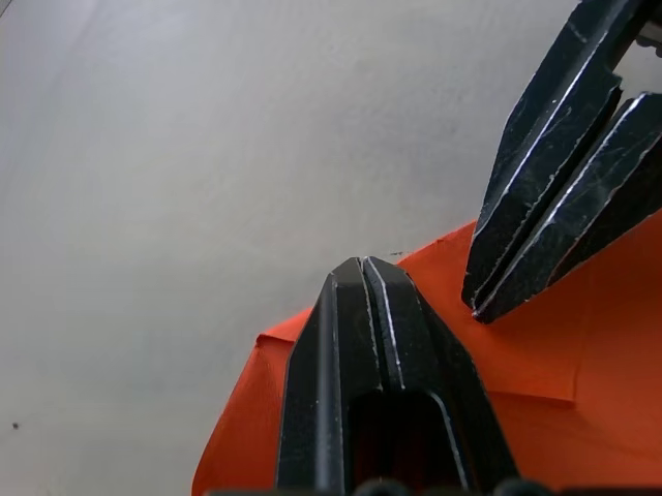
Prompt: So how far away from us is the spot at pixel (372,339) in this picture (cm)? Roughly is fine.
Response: It's roughly 7 cm from the lens.

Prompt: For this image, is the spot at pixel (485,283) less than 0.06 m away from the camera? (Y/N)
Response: N

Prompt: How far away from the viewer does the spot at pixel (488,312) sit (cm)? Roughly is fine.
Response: Roughly 9 cm.

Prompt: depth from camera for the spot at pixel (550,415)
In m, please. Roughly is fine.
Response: It's roughly 0.08 m from the lens.

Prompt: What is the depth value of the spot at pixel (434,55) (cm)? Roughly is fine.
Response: It's 13 cm away.

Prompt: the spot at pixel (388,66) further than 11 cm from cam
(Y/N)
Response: Y

